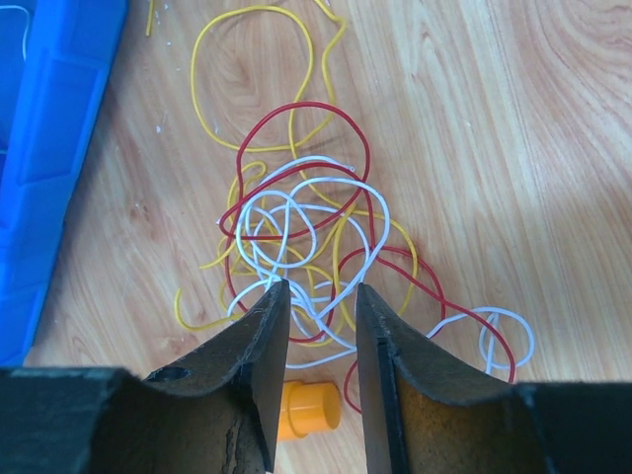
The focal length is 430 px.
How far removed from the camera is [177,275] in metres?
0.27

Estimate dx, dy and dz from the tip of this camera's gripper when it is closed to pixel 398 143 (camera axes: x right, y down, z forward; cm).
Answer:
(3.7, -6.3, 5.2)

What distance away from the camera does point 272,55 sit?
214mm

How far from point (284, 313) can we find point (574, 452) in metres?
0.09

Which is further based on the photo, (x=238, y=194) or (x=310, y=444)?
(x=310, y=444)

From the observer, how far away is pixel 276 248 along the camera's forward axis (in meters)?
0.24

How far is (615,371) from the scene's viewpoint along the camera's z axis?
19.0cm

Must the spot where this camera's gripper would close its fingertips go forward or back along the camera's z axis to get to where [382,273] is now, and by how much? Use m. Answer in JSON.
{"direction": "forward", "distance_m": 0.071}

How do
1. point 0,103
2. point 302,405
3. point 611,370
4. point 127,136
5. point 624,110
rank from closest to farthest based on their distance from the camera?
1. point 624,110
2. point 611,370
3. point 302,405
4. point 127,136
5. point 0,103

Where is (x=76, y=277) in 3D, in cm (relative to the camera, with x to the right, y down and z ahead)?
(-17.2, 3.0, 30.9)

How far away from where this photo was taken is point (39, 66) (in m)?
0.20

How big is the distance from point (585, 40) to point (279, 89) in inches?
5.32

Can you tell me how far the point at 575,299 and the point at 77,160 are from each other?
10.62 inches

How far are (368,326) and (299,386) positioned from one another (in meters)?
0.15

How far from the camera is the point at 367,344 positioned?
0.342ft

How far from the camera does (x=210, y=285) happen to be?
26.5cm

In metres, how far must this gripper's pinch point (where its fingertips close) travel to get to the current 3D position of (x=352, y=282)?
0.08

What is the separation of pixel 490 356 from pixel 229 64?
0.633ft

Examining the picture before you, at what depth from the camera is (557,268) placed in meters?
0.19

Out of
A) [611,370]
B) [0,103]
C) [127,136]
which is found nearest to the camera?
[611,370]

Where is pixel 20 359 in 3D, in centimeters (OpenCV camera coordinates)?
(-21.7, 9.0, 31.4)

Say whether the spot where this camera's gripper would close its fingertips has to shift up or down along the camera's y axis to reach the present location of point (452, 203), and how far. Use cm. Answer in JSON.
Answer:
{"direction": "up", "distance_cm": 3.4}

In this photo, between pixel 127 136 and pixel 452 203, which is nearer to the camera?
pixel 452 203

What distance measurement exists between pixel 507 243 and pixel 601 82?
0.07m

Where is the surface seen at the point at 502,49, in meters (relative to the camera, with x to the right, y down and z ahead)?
(0.078, -0.078, 0.176)

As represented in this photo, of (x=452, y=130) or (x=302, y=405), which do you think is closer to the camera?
(x=452, y=130)

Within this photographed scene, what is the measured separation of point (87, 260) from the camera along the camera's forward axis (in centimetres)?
30.0
